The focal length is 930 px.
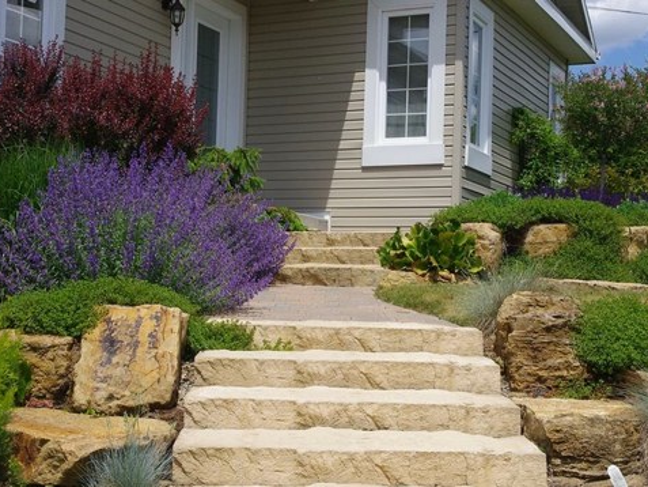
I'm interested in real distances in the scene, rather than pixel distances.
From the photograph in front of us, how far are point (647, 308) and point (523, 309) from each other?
0.73 m

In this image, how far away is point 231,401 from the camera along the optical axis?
4489mm

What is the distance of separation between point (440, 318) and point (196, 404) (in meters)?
2.24

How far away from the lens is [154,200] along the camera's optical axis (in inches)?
232

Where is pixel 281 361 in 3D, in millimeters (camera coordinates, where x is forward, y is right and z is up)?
(4909, -222, -618)

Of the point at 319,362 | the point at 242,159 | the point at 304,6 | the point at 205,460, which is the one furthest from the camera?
the point at 304,6

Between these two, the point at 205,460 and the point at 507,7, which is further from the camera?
the point at 507,7

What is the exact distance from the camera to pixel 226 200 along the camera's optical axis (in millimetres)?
7995

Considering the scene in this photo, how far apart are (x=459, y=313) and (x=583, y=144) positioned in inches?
301

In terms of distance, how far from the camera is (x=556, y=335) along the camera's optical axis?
514 centimetres

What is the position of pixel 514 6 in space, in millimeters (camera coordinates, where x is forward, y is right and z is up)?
(12908, 2600, 3245)

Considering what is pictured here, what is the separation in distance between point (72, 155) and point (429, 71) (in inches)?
212

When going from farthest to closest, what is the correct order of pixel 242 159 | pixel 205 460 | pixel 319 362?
pixel 242 159
pixel 319 362
pixel 205 460

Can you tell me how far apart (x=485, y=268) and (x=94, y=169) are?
3.80m

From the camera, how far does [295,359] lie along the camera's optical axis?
4924 mm

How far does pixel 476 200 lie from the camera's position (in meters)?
10.1

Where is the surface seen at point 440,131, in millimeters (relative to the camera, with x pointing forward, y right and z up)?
(10697, 1328, 1276)

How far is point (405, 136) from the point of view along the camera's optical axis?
11.0 metres

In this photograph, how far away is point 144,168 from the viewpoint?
7.60 metres

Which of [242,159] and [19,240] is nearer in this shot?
[19,240]

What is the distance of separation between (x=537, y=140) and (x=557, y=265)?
17.3 ft

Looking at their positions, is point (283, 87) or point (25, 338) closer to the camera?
point (25, 338)

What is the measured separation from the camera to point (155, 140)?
7873 millimetres
